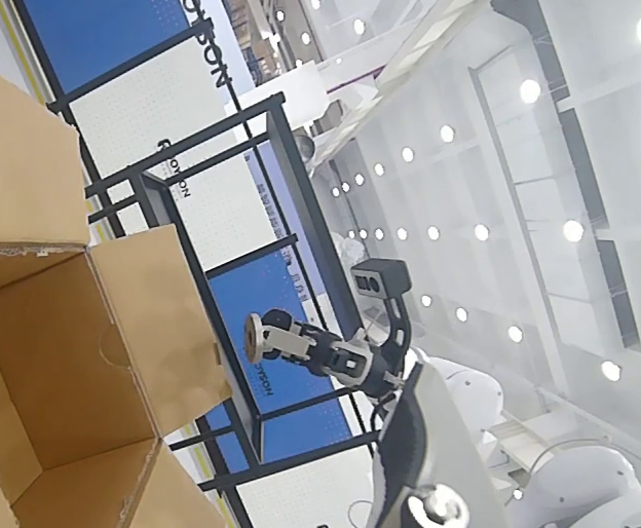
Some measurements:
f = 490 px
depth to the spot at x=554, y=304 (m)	6.01
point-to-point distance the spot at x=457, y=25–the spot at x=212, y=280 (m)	3.98
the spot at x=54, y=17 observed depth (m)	2.93
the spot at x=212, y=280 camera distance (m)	3.23
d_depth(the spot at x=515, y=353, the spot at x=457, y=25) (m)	1.03
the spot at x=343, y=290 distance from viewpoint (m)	1.18
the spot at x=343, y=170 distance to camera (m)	7.40
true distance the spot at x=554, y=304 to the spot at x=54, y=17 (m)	5.44
